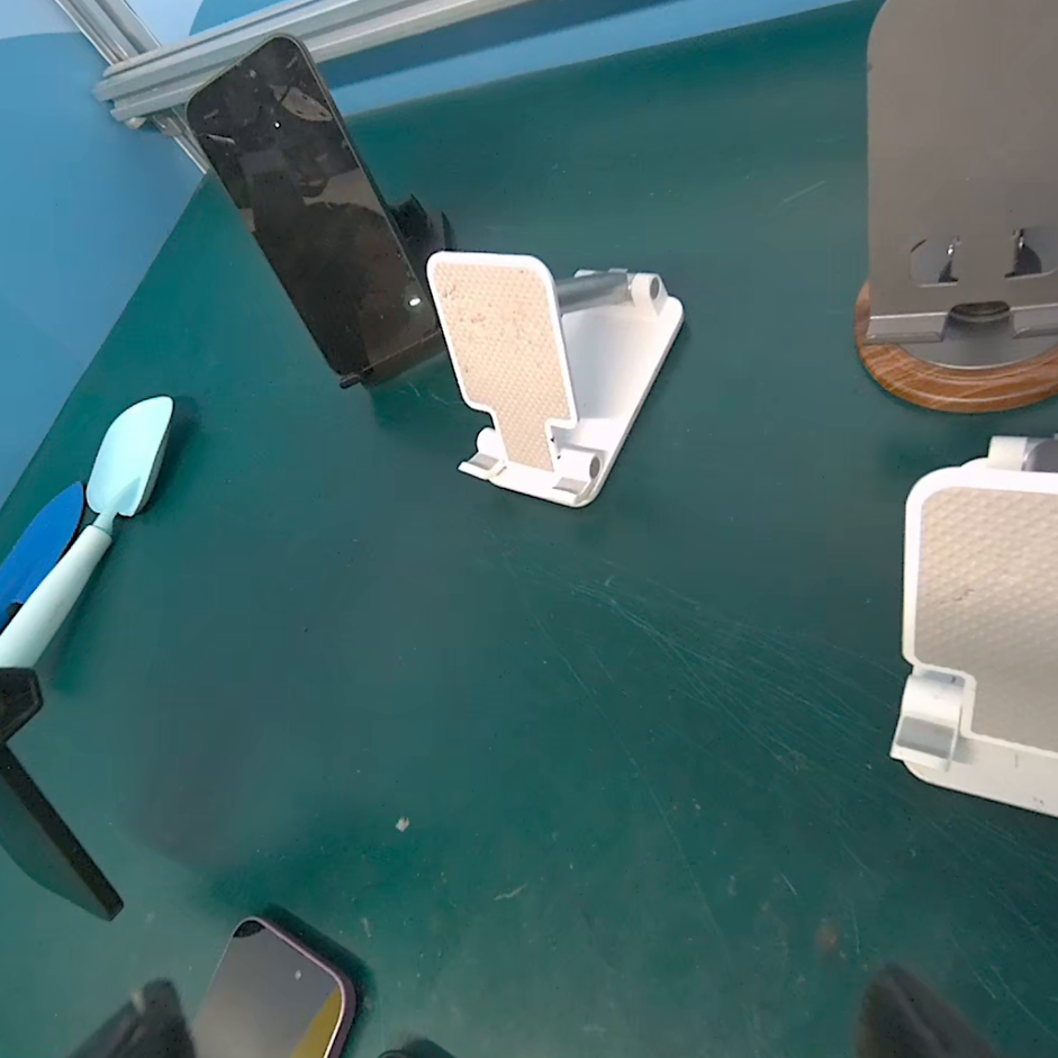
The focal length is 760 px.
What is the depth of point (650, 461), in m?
0.34
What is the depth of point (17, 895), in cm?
40.9
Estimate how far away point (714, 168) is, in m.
0.40
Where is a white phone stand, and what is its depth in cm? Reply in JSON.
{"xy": [558, 350], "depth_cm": 30.2}
